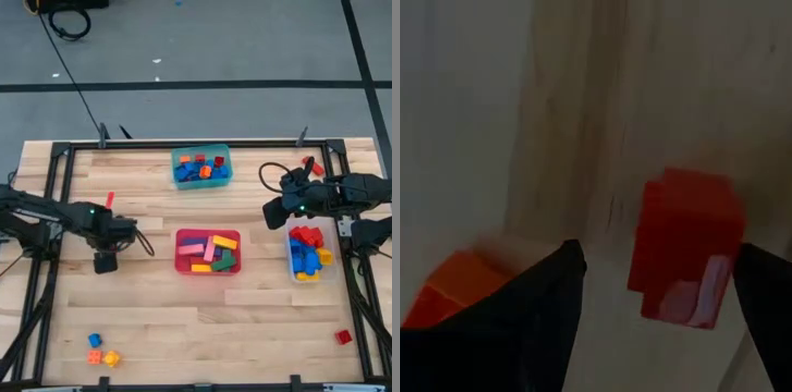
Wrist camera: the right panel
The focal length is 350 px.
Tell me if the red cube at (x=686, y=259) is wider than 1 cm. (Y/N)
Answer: Y.
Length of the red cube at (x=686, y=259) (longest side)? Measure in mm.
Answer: 43 mm.
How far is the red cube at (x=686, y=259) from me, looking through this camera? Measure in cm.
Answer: 8.7 cm.
